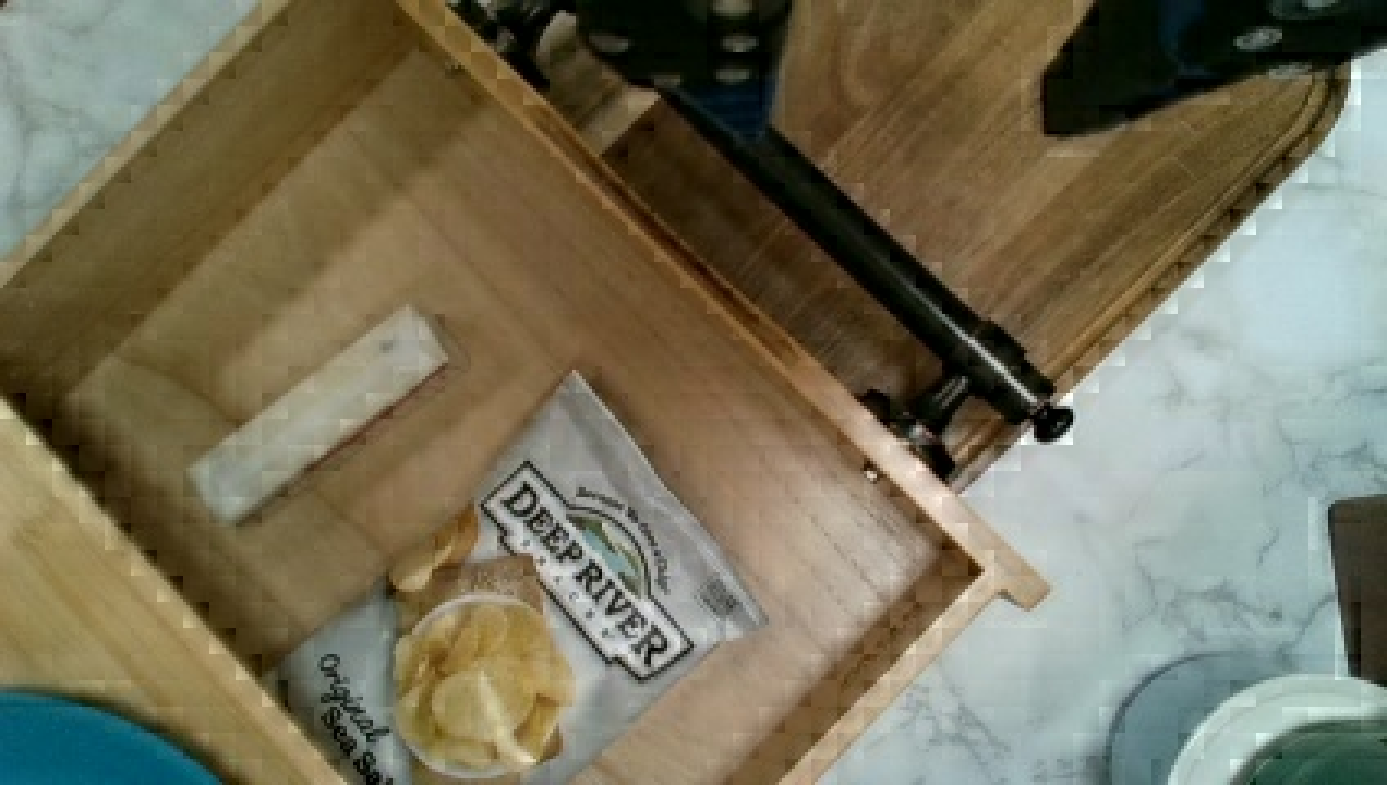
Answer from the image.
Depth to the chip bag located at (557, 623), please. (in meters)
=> Depth: 0.403m.
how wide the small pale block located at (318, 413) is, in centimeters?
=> Best guess: 2.9cm.
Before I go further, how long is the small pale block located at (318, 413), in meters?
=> Around 0.119m, longest side.
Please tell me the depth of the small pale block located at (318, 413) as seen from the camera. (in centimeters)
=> Close to 42.1cm.
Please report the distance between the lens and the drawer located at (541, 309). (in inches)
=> About 17.9in from the camera.
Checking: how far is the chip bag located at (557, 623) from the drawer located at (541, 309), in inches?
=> They're about 5.5in apart.
